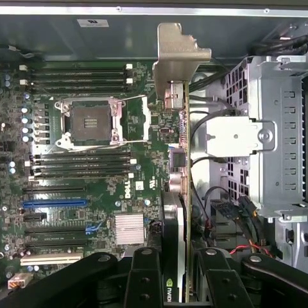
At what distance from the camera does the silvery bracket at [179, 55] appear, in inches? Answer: Roughly 4.7 inches from the viewpoint.
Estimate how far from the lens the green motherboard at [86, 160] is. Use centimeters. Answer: It's roughly 37.6 centimeters from the lens.
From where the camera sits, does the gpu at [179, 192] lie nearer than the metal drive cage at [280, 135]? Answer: Yes.
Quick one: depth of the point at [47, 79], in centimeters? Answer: Somewhere near 37.0 centimeters.
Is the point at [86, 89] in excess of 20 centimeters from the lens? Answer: Yes.
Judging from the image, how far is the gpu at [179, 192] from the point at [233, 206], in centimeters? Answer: Just about 17.8 centimeters.
